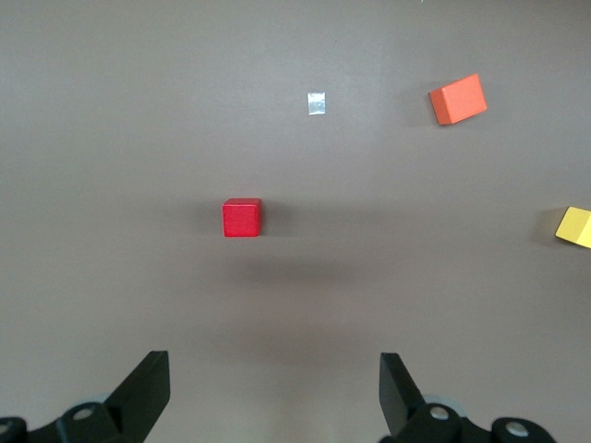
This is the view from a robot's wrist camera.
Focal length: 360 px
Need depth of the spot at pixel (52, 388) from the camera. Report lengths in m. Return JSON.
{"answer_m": 0.63}
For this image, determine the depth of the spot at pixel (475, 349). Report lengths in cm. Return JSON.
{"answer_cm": 61}
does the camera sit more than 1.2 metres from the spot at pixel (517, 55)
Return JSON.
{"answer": false}
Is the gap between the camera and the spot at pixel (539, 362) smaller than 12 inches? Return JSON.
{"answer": false}
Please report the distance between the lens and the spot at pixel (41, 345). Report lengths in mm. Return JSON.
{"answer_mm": 607}
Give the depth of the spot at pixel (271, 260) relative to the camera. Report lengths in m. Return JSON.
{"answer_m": 0.57}
